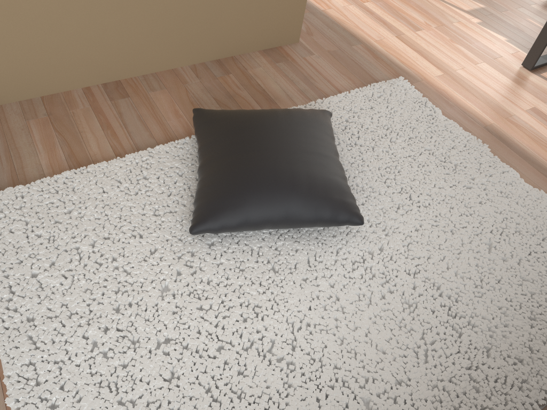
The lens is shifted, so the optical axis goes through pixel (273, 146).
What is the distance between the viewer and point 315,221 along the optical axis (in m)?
1.55

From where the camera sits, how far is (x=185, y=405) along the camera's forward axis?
1188 mm

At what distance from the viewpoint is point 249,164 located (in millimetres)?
1608

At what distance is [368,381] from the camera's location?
51.2 inches

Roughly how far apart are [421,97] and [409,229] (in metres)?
0.88

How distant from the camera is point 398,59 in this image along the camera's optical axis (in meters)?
2.65

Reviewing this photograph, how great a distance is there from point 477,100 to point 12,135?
2.18 metres

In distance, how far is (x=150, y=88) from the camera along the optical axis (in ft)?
7.09

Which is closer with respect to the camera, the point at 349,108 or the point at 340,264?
the point at 340,264

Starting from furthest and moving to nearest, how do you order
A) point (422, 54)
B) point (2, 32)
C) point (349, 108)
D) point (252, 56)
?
1. point (422, 54)
2. point (252, 56)
3. point (349, 108)
4. point (2, 32)

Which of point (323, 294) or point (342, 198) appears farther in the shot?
point (342, 198)

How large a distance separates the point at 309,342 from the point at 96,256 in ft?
2.29

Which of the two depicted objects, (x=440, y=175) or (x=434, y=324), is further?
(x=440, y=175)

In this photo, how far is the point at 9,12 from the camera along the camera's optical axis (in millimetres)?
1734

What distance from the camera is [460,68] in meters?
2.67

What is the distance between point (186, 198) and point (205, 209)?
175mm

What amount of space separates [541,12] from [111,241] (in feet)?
11.0

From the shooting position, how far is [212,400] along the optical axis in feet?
3.97

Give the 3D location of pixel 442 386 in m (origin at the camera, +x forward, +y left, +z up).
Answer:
(1.31, -0.47, -0.67)

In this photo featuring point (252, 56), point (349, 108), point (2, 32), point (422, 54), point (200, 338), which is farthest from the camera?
point (422, 54)

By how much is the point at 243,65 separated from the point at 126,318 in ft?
4.66

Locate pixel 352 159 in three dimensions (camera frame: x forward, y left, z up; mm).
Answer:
(1937, -325, -54)

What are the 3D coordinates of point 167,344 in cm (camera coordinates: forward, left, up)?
(129, 29, -54)
